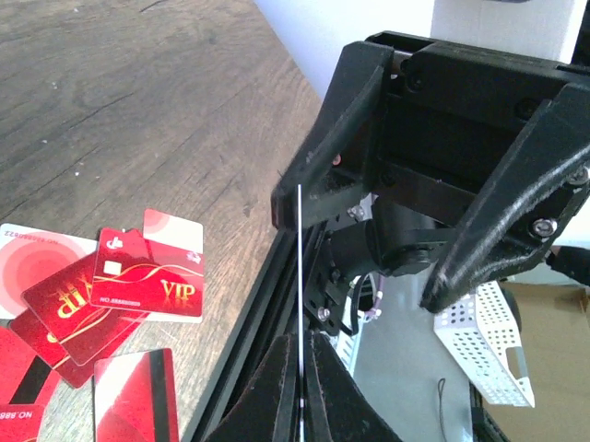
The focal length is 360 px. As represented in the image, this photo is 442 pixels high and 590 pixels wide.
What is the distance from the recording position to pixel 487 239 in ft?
0.301

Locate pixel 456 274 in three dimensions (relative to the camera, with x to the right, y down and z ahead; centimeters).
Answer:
(3.9, 1.3, 9.0)

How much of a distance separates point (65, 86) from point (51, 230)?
114 mm

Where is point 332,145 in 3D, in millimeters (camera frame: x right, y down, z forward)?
(11, -25, 117)

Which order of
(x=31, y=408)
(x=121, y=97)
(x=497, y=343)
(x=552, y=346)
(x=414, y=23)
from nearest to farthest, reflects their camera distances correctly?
(x=31, y=408) < (x=121, y=97) < (x=414, y=23) < (x=497, y=343) < (x=552, y=346)

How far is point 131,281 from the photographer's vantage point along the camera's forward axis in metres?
0.252

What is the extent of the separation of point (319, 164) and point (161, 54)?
1.019ft

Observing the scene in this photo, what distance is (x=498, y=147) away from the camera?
0.131 meters

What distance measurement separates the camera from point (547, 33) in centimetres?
13.1

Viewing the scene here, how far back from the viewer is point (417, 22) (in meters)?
0.543

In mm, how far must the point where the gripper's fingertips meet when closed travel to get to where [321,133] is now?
69

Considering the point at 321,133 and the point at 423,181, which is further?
the point at 423,181

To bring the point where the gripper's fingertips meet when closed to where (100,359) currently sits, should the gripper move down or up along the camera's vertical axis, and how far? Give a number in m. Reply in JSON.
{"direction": "down", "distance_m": 0.050}

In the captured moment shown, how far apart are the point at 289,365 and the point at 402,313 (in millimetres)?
544

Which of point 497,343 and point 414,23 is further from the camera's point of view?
point 497,343

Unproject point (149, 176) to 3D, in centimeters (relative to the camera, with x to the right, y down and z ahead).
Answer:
(-12.2, -3.9, 29.6)

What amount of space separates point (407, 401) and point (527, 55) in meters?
0.485

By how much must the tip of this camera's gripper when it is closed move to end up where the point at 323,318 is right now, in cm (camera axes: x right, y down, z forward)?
(2.6, 6.8, 29.9)

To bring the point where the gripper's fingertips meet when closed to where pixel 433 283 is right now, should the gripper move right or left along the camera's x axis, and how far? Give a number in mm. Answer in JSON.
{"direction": "right", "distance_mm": 34}

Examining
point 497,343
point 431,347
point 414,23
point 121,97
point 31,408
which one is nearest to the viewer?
point 31,408

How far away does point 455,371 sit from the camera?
0.680 m

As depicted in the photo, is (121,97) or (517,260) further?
(121,97)

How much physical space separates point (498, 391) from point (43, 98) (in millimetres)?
875

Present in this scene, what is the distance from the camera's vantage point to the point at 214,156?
1.187ft

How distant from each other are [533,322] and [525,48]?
10.182ft

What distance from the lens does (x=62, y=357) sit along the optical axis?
0.207 metres

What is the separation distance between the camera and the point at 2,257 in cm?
20.1
